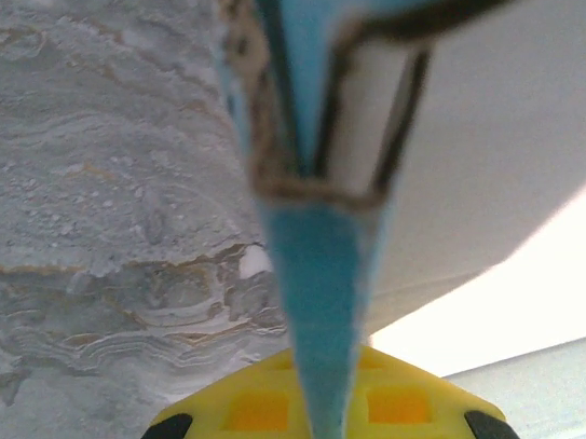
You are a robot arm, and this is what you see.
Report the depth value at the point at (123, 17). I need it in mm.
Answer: 219mm
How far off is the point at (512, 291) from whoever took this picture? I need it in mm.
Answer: 204mm
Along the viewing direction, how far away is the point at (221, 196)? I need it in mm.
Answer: 234mm
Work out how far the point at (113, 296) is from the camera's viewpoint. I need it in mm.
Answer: 222mm
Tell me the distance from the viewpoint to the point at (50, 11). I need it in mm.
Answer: 211mm
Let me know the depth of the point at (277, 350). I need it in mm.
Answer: 244mm
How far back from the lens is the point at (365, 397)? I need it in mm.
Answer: 72mm
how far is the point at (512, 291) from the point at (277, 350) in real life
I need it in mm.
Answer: 130mm
